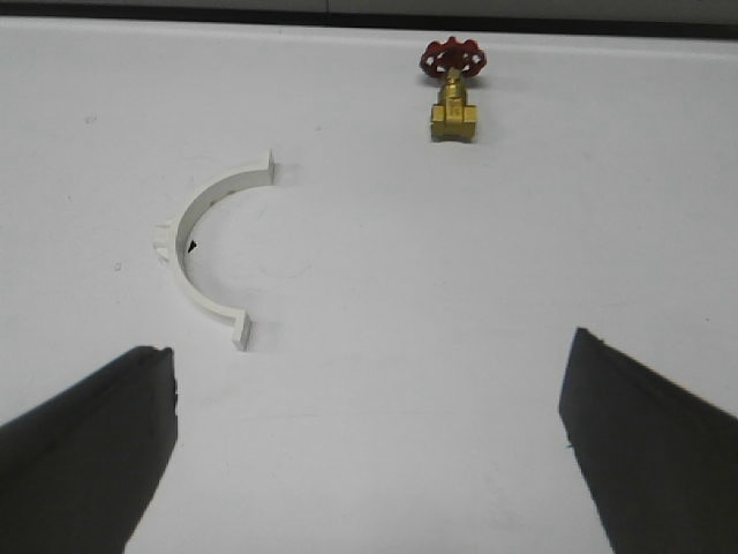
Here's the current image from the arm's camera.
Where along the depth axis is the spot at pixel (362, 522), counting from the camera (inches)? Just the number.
12.7
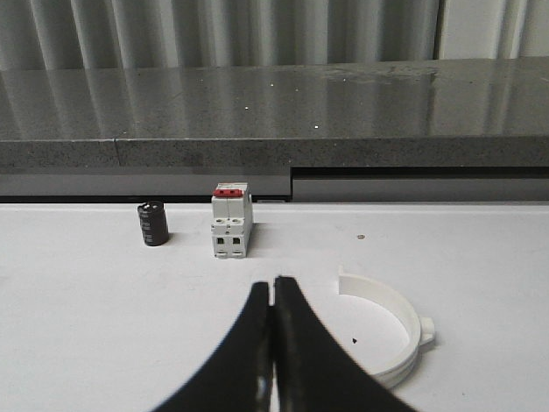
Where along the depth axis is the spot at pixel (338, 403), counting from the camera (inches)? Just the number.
2.5
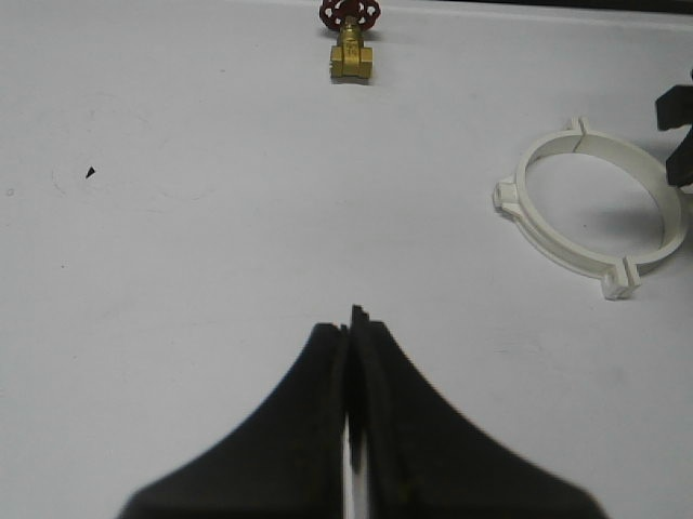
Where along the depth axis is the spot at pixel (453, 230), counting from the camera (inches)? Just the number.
14.8
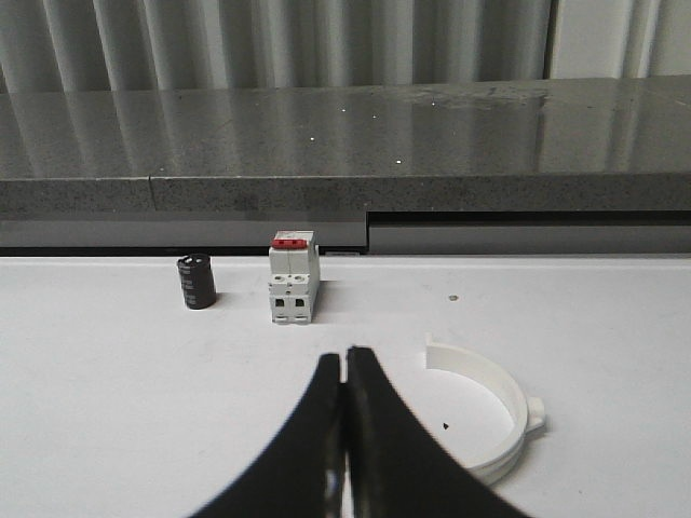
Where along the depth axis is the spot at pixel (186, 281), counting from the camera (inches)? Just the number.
19.4
